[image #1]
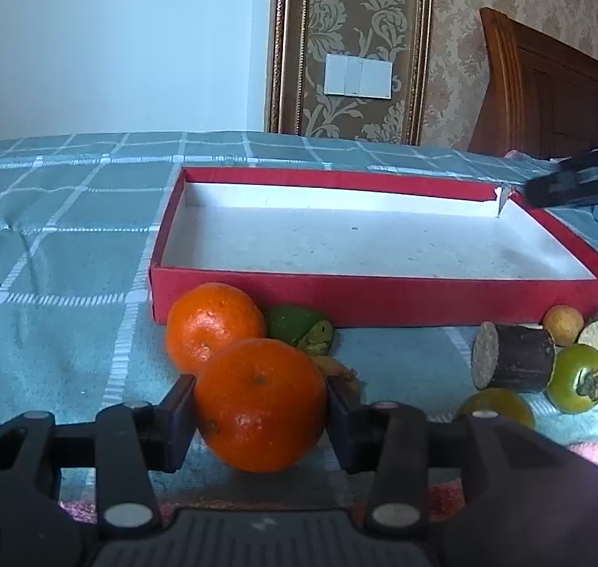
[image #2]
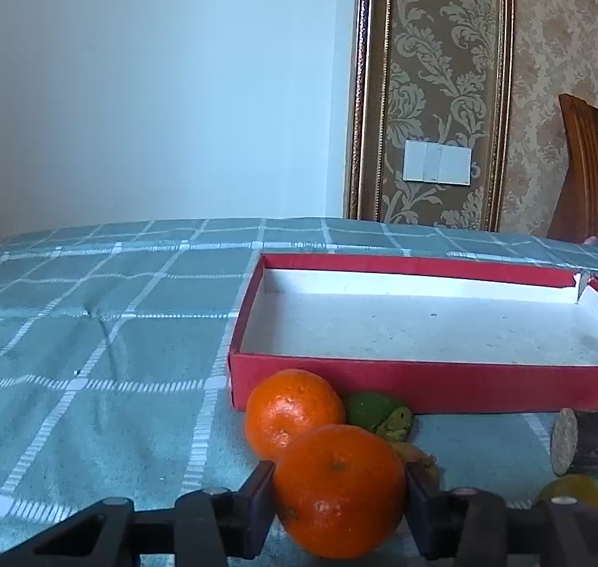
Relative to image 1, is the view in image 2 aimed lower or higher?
Higher.

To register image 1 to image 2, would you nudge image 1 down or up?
Down.

